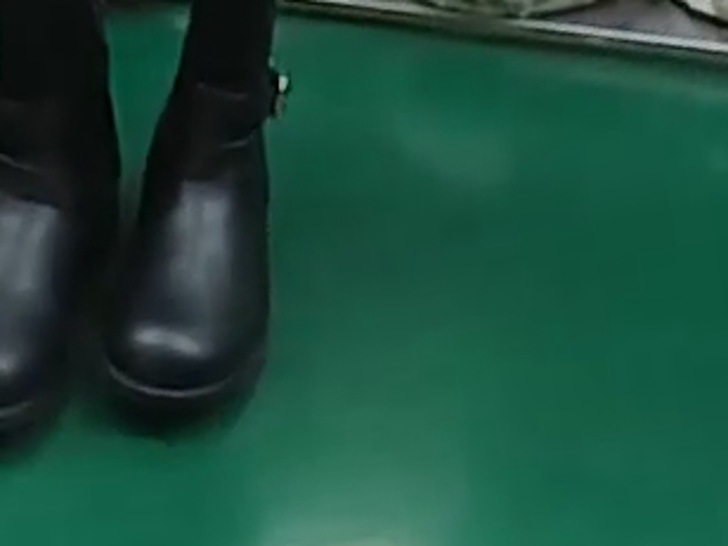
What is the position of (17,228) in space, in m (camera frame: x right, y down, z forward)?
(-0.174, -0.022, 0.712)

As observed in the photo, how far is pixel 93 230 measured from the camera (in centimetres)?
77.3

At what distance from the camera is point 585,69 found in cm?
110.7

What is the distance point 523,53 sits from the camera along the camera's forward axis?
1113mm

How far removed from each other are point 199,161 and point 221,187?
0.018m

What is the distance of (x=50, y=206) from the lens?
2.337ft

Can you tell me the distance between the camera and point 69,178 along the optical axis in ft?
2.355

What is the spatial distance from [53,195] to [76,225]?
31 millimetres

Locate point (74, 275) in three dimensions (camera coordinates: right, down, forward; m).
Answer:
(-0.151, 0.002, 0.741)

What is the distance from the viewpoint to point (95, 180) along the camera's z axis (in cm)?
77.2

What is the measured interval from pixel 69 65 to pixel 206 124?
8.0 centimetres

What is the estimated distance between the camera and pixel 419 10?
43.40 inches

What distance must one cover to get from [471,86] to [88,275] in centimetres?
45.6

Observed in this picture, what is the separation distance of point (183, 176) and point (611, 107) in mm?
474

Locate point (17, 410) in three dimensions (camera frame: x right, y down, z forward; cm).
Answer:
(-16.2, 6.5, 66.9)

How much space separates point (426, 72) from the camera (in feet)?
3.707

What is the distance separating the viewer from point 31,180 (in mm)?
703
